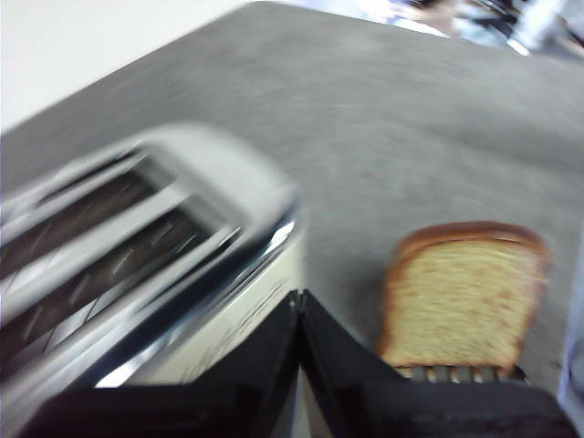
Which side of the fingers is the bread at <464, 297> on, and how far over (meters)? 0.122 meters to the right or so.
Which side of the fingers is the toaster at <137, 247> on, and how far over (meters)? 0.085 meters to the left or so.
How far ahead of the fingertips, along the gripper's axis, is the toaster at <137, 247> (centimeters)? About 8.6 centimeters.
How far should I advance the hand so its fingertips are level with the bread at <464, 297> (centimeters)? 15.1 centimeters from the fingertips.
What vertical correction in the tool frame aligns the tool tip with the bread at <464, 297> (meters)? It's 0.088 meters down.
